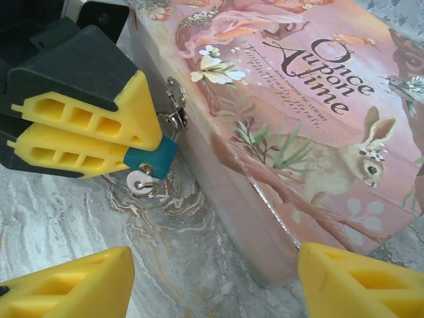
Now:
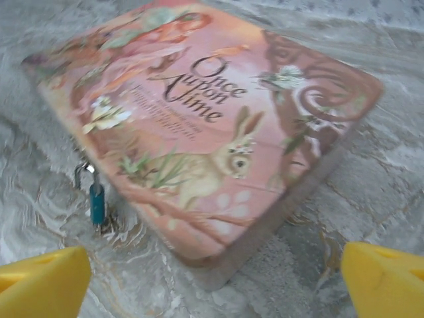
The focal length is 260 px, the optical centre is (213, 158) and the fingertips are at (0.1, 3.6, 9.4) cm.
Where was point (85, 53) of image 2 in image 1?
out of view
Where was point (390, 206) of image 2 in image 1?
out of view
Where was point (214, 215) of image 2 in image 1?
[345, 220]
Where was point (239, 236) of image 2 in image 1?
[371, 252]
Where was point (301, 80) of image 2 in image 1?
out of view
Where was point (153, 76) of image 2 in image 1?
[269, 41]
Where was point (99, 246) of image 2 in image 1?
[150, 205]
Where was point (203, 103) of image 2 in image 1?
[326, 88]
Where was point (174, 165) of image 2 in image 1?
[298, 150]
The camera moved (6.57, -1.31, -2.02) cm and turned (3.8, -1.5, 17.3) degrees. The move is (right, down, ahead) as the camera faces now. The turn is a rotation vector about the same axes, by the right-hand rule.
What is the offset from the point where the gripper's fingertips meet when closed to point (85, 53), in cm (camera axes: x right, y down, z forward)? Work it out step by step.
Match in image 1: out of view, so can't triangulate
Estimated depth ≈ 22.5 cm
Right of the camera ≈ -11.2 cm
Down from the camera ≈ -9.2 cm
From the fingertips = (right, down, depth) - fingertips = (-11.2, -9.2, 22.5) - (0.1, 3.6, 9.4) = (-11.3, -12.8, 13.1) cm
Would closing now pinch that exact spot? no
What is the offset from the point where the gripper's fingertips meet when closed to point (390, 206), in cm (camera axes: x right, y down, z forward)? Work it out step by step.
Match in image 1: out of view, so can't triangulate
Estimated depth ≈ 20.9 cm
Right of the camera ≈ 14.5 cm
Down from the camera ≈ 3.9 cm
From the fingertips = (right, down, depth) - fingertips = (14.5, 3.9, 20.9) - (0.1, 3.6, 9.4) = (14.4, 0.3, 11.5) cm
Would closing now pinch that exact spot? no
